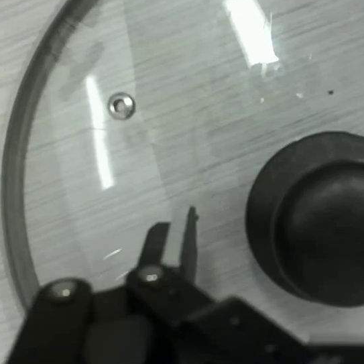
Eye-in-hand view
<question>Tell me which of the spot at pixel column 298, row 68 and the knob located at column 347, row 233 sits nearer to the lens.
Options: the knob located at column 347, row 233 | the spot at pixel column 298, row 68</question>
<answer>the knob located at column 347, row 233</answer>
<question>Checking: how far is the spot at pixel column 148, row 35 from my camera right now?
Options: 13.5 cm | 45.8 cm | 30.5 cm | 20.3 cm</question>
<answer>20.3 cm</answer>
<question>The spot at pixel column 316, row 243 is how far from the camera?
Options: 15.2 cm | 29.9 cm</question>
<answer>15.2 cm</answer>
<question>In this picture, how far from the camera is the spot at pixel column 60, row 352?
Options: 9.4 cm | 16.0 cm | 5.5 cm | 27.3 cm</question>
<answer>9.4 cm</answer>
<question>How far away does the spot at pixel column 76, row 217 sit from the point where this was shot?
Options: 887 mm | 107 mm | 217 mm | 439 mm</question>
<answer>217 mm</answer>
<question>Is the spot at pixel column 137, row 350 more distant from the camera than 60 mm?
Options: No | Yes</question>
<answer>Yes</answer>
